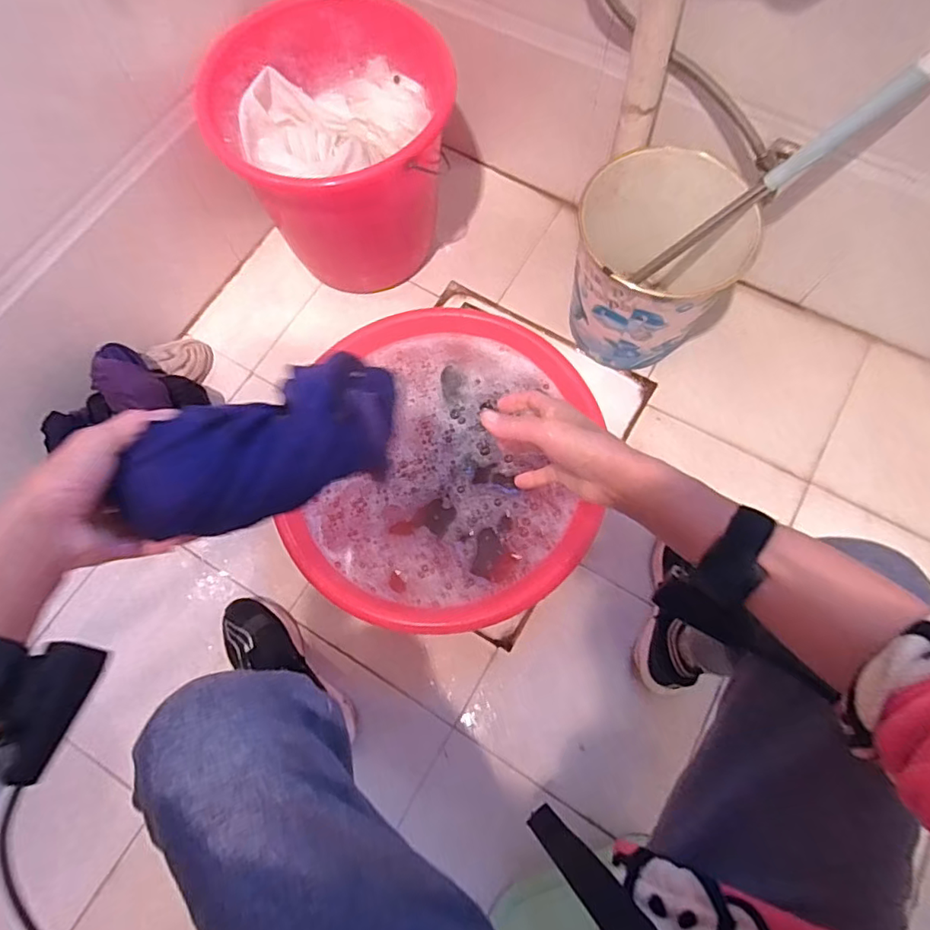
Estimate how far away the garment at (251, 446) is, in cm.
39.8
